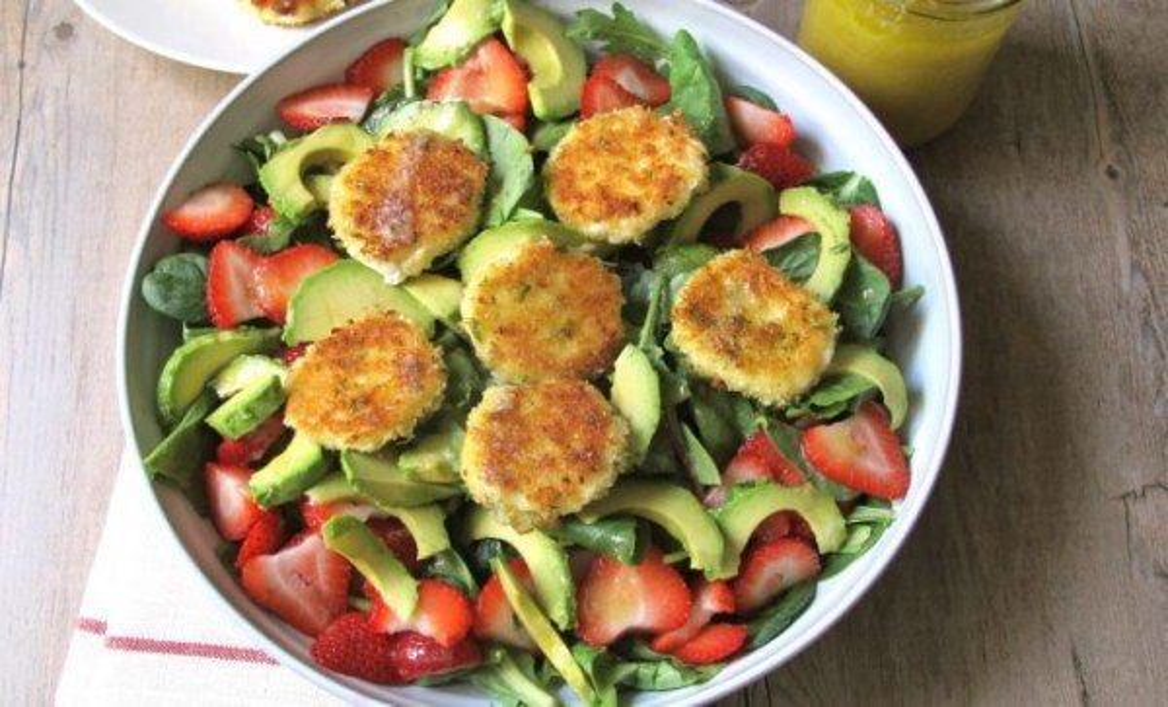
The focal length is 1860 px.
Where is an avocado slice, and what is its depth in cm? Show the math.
Position in the image: (345, 302)
Opposite edges: (289, 306), (417, 300)
Apparent span = √((417 - 289)² + (306 - 300)²) = 128 px
Physical span ≈ 4.4 cm
Depth = focal length · physical span / apparent span = 1860 · 4.4 / 128 = 63.9 cm
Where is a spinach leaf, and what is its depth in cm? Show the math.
Position in the image: (697, 94)
Opposite edges: (676, 34), (721, 152)
Apparent span = √((721 - 676)² + (152 - 34)²) = 126 px
Physical span ≈ 4.6 cm
Depth = focal length · physical span / apparent span = 1860 · 4.6 / 126 = 67.9 cm
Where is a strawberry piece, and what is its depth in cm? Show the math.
Position in the image: (631, 598)
Opposite edges: (581, 610), (688, 587)
Apparent span = √((688 - 581)² + (610 - 587)²) = 109 px
Physical span ≈ 3.6 cm
Depth = focal length · physical span / apparent span = 1860 · 3.6 / 109 = 61.4 cm
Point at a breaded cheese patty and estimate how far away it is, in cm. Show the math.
Position in the image: (754, 328)
Opposite edges: (682, 287), (822, 371)
Apparent span = √((822 - 682)² + (371 - 287)²) = 163 px
Physical span ≈ 5.5 cm
Depth = focal length · physical span / apparent span = 1860 · 5.5 / 163 = 62.8 cm
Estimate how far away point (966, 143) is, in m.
0.750
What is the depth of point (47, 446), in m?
0.722
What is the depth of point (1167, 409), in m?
0.707
